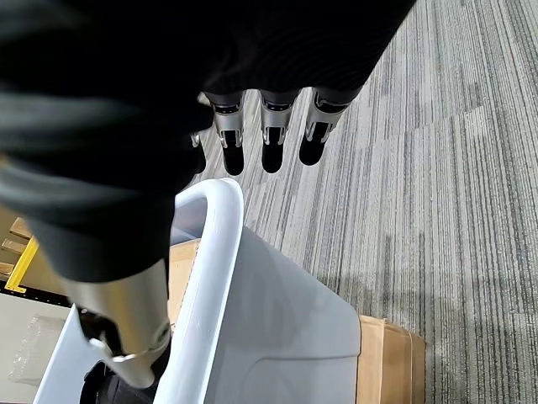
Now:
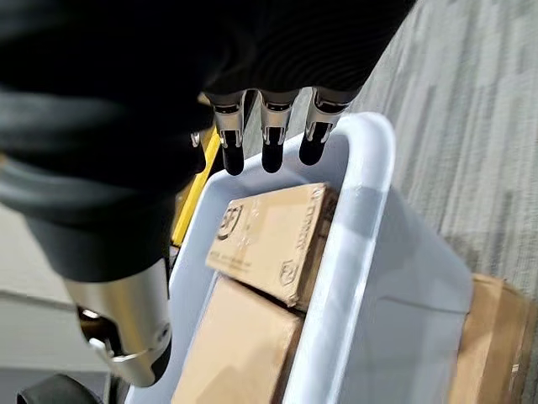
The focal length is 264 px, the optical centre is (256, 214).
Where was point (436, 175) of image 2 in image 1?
[334, 222]
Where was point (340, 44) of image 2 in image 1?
on the gripper
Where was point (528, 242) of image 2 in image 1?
[408, 279]
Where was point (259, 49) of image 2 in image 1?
on the gripper
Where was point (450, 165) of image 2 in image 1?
[343, 214]
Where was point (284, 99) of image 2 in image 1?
on the gripper
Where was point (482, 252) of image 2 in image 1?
[374, 291]
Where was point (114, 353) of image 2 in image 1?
on the gripper
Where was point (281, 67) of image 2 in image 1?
on the gripper
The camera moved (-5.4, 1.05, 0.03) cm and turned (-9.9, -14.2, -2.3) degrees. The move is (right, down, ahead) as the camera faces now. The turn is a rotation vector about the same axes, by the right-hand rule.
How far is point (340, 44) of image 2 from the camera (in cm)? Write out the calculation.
Same point in image 1: it moves with the camera, so can't triangulate
Depth ≈ 7.2 cm
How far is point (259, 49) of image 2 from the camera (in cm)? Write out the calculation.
Same point in image 1: it moves with the camera, so can't triangulate
Depth ≈ 6.9 cm
